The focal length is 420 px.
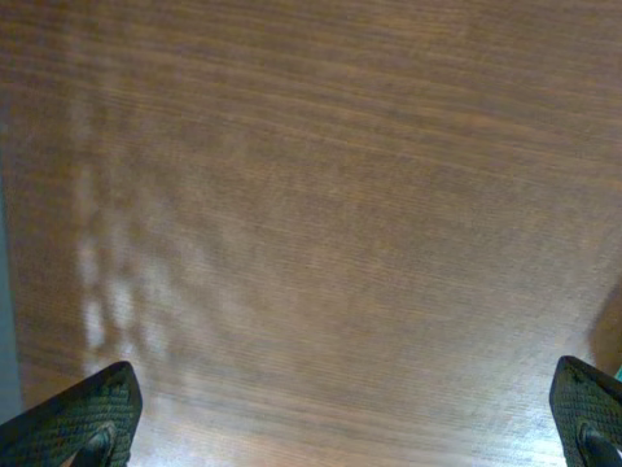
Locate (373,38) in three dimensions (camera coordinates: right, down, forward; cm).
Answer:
(2.7, -8.3, 17.7)

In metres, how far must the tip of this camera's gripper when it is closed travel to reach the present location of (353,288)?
0.115

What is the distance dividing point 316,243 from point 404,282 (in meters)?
0.047

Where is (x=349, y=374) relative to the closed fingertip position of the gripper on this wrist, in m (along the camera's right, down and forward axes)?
(0.013, 0.041, 0.127)

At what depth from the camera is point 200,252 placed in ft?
0.740

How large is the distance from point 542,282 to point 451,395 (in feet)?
0.244

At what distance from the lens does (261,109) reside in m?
0.198

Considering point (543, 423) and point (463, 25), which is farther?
point (543, 423)

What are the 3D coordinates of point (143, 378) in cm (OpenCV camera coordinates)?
(-9.9, 8.6, 25.8)

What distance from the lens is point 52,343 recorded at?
0.268 meters

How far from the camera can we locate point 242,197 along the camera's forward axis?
0.211m

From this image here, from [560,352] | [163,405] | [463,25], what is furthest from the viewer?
[163,405]

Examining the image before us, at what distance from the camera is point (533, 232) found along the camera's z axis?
180 millimetres

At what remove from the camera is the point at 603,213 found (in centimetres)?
17.0

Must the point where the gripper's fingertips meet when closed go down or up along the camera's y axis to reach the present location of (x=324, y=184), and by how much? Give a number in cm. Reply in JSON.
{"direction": "up", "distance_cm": 5.7}

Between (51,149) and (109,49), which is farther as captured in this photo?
(51,149)

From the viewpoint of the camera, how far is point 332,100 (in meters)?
0.188

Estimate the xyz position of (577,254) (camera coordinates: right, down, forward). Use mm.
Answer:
(119, 10, 177)

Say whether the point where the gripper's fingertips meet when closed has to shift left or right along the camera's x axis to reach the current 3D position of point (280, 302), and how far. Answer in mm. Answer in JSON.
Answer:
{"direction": "left", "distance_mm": 23}

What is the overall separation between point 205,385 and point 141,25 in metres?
0.191

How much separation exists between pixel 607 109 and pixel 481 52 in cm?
5.6

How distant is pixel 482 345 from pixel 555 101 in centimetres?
11.6

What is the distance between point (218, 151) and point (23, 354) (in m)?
0.189

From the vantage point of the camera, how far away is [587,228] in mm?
174

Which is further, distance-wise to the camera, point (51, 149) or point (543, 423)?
point (51, 149)

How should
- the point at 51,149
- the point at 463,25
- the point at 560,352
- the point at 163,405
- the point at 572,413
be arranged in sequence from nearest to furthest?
1. the point at 572,413
2. the point at 463,25
3. the point at 560,352
4. the point at 51,149
5. the point at 163,405

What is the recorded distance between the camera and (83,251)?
0.244m
